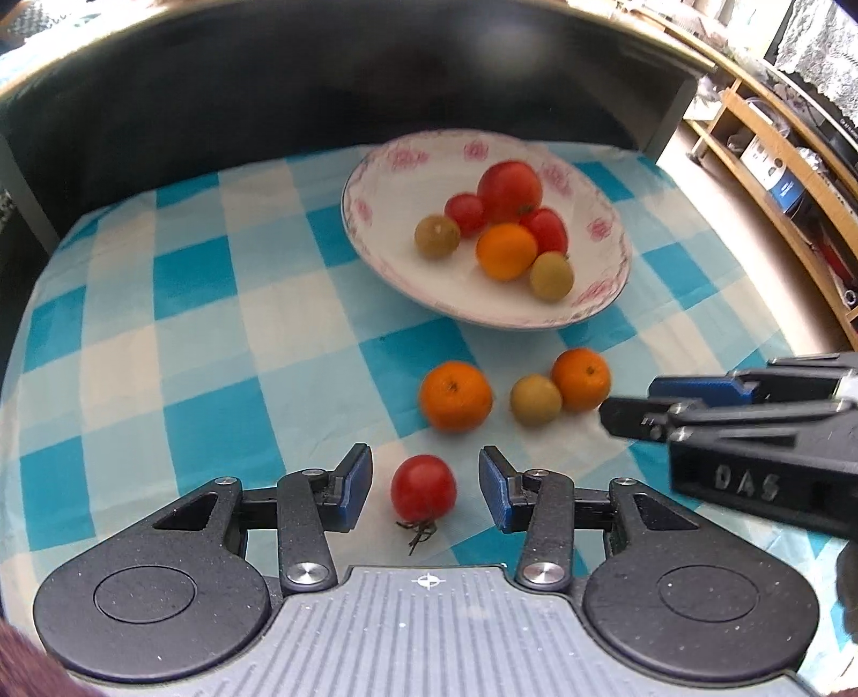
Width of the small orange fruit at pixel [454, 398] please.
0.033m

For the white floral plate and the cloth at pixel [207, 327], which is farther from the camera?
the white floral plate

